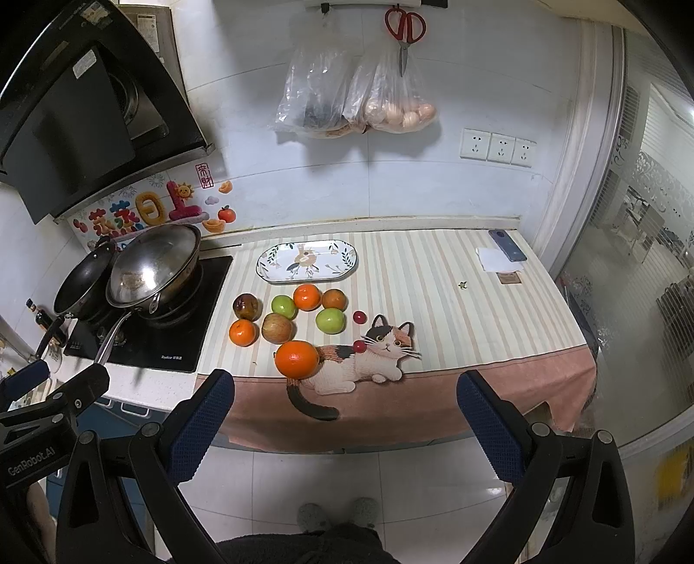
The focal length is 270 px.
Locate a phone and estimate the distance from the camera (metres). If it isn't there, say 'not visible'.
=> (506, 244), 0.75 m
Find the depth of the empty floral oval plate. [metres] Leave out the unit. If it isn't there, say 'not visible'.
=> 0.73
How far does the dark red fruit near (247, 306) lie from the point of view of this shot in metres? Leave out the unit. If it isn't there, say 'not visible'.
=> 0.59
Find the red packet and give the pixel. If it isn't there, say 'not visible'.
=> not visible
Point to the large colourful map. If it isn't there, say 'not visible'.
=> not visible
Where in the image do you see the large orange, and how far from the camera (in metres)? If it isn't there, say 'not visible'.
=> (297, 360), 0.48 m
